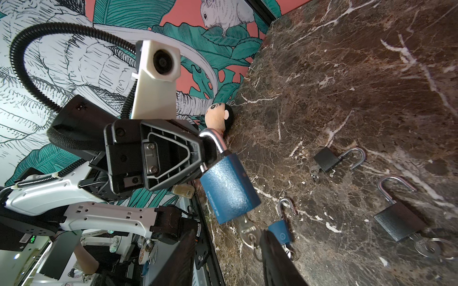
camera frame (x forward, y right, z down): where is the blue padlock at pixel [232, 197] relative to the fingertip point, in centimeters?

(0.2, 0.4, -2.3)

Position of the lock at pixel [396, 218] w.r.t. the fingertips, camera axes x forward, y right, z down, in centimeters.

(8.2, 18.8, 2.2)

